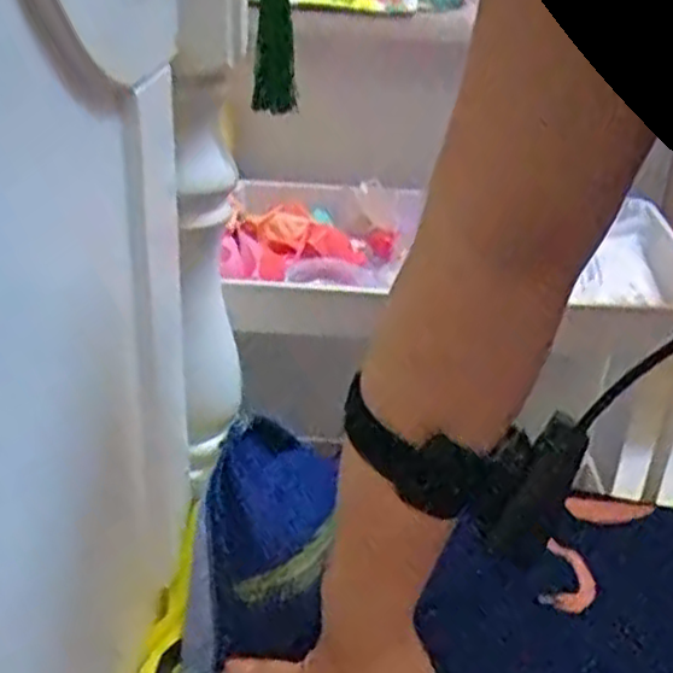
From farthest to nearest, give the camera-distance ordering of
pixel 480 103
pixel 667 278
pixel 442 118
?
1. pixel 442 118
2. pixel 667 278
3. pixel 480 103

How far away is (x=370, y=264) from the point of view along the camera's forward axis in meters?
0.680

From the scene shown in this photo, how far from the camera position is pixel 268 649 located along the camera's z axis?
46.8 centimetres

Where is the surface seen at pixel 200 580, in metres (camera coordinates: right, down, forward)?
(-0.074, 0.134, 0.475)

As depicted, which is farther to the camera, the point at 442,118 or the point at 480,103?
the point at 442,118

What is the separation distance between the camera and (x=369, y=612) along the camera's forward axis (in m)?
0.419

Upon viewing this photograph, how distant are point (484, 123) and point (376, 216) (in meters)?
0.323

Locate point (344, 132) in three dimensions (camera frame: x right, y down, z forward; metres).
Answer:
(0.006, -0.153, 0.656)

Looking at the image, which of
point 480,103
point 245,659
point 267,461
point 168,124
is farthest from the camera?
point 267,461

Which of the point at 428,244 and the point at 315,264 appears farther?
the point at 315,264

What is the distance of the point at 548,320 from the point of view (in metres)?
0.373

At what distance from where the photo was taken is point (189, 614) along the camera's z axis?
467mm

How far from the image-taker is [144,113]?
14.39 inches

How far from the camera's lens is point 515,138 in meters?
0.352

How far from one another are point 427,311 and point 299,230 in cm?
30.6

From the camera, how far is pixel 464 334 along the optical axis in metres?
0.366

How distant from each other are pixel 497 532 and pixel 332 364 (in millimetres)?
146

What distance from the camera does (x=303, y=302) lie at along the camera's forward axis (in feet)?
1.851

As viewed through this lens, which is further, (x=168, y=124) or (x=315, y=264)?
(x=315, y=264)

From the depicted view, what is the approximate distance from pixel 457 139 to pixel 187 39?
0.486 feet

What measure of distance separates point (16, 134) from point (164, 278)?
0.501 ft

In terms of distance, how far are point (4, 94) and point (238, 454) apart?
0.287 metres

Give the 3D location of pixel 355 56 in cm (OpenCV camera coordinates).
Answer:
(1.4, -20.6, 64.6)
